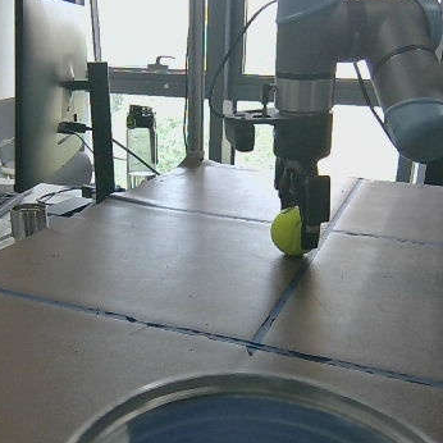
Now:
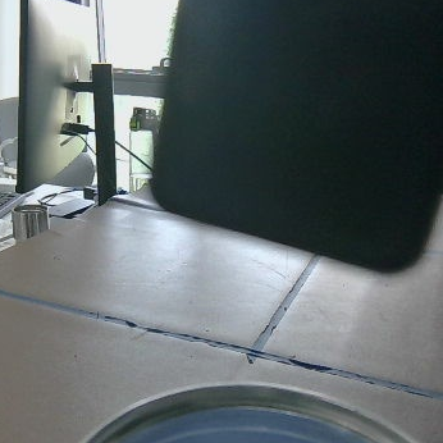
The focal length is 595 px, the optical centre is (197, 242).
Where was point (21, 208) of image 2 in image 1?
[19, 207]
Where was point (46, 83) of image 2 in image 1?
[42, 83]
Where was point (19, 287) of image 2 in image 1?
[19, 285]
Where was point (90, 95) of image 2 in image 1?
[86, 93]
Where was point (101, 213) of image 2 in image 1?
[100, 210]
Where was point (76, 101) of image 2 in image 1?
[72, 100]
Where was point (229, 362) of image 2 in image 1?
[229, 355]
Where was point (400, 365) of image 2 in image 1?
[399, 355]
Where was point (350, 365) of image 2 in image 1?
[348, 355]
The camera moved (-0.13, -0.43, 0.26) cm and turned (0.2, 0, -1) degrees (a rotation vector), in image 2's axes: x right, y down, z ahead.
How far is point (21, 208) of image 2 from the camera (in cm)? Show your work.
In image 1: (19, 207)
Lens distortion: small
Without the rotation = (19, 207) rotated by (-0.2, 0, 1) degrees = (20, 206)
Shift in y = 206 - 208 = -2 px, too small to triangulate
Depth by eye ≈ 96.4 cm
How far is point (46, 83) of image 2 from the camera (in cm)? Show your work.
In image 1: (42, 83)
Lens distortion: small
Without the rotation = (42, 83) rotated by (-0.2, 0, 1) degrees = (45, 83)
Shift in x = 45 - 46 = -1 px, too small to triangulate
Depth by eye ≈ 104.8 cm
